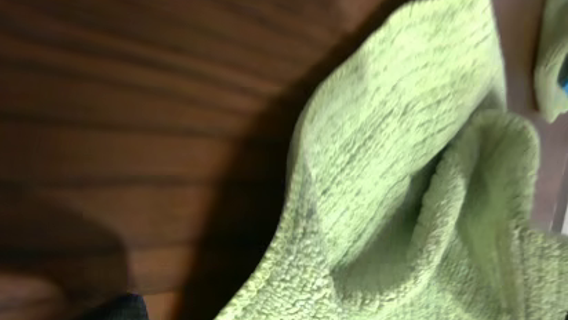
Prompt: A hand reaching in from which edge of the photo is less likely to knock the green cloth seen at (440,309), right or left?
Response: left

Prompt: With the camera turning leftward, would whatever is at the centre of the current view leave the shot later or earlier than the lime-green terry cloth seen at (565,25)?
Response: later

